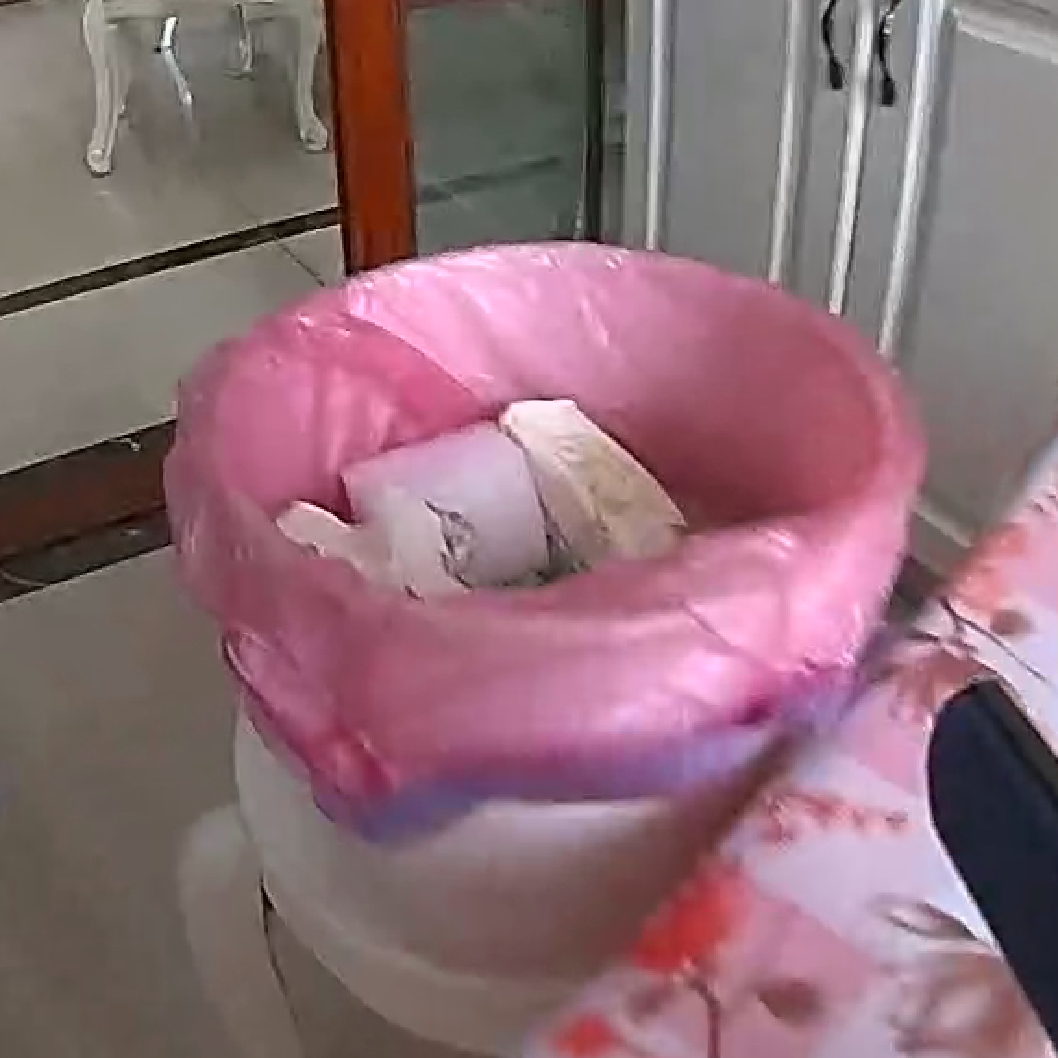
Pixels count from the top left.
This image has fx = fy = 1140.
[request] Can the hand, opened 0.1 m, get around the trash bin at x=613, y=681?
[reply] nope
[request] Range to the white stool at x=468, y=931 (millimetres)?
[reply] 391
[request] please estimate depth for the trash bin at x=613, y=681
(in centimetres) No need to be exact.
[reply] 30
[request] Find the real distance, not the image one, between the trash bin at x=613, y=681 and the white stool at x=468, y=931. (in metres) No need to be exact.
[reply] 0.16
